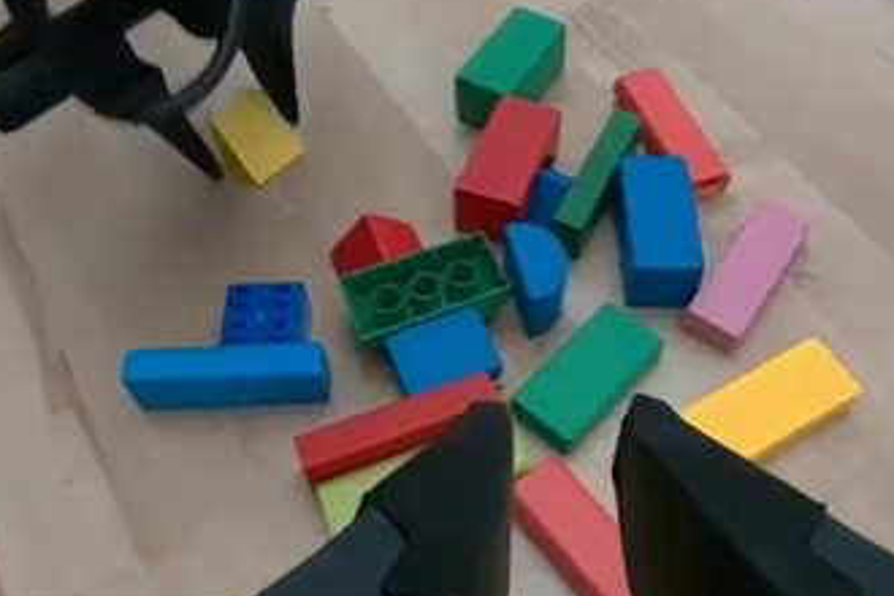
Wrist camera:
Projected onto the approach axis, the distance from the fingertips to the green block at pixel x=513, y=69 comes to 33 cm.
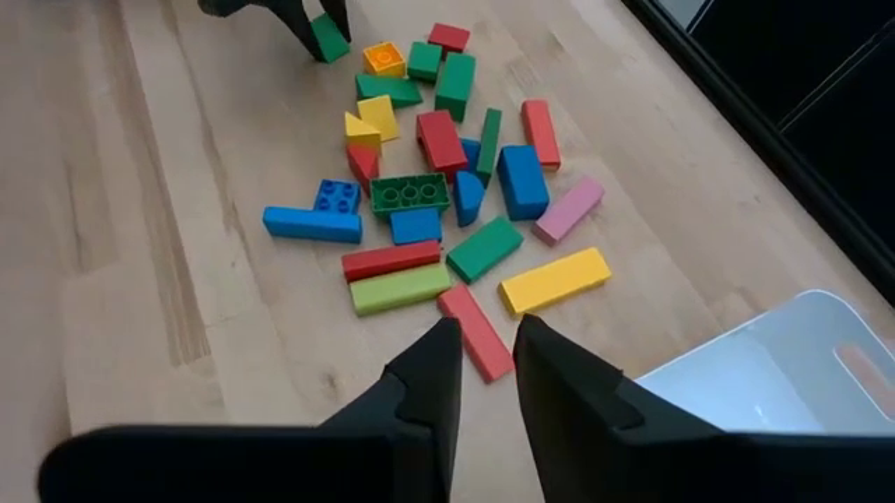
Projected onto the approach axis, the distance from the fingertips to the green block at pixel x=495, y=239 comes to 26 cm.
